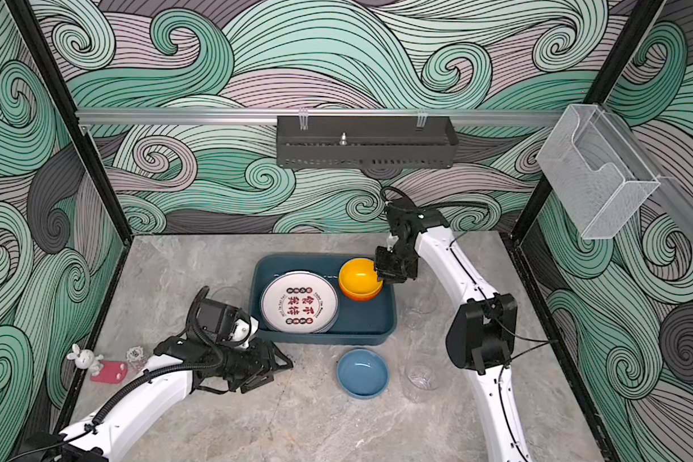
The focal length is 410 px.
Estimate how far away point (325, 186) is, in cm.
115.6
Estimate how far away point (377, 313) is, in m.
1.043
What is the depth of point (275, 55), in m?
0.897
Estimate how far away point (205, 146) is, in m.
1.071
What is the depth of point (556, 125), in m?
0.952
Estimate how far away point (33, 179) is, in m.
0.864
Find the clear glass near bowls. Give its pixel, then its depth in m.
(423, 376), 0.931 m
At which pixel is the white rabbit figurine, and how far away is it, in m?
(83, 358), 0.890 m
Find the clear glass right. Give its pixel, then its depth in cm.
(418, 303), 106.6 cm
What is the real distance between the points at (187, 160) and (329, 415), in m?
0.742
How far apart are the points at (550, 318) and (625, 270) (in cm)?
27.8
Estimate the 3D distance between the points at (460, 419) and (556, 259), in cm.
54.5
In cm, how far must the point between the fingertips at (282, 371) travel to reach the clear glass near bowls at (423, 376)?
33.4
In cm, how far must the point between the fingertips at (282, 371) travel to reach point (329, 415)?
16.4
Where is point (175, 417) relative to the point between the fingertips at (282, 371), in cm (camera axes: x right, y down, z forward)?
-23.5, 11.5, 6.4
